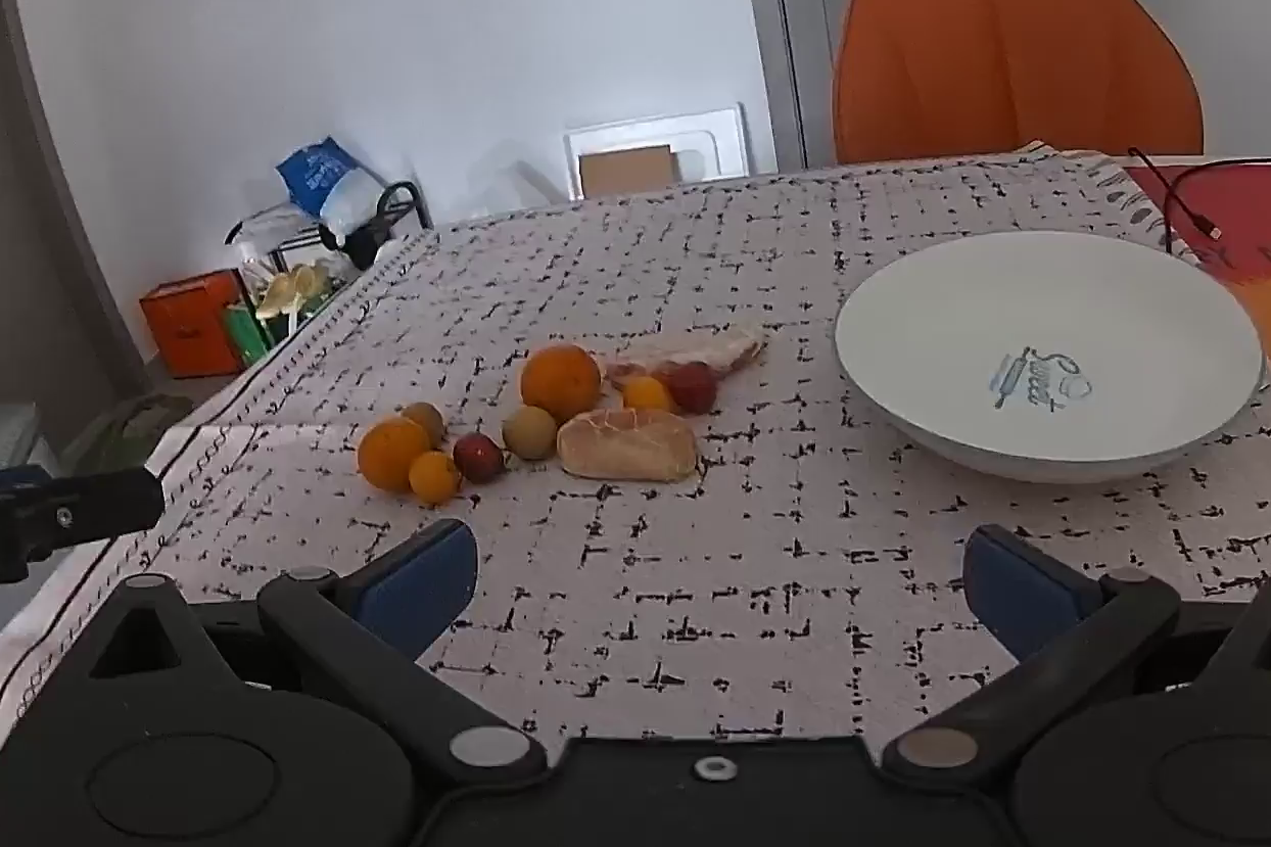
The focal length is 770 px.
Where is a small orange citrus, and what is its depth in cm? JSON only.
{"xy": [561, 378], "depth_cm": 38.0}
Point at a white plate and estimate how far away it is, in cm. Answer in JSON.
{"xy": [1032, 356], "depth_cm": 35.9}
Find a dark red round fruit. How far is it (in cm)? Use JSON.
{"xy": [481, 462], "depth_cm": 35.1}
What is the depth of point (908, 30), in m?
0.819
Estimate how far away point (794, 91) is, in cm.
177.1
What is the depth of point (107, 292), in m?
2.116
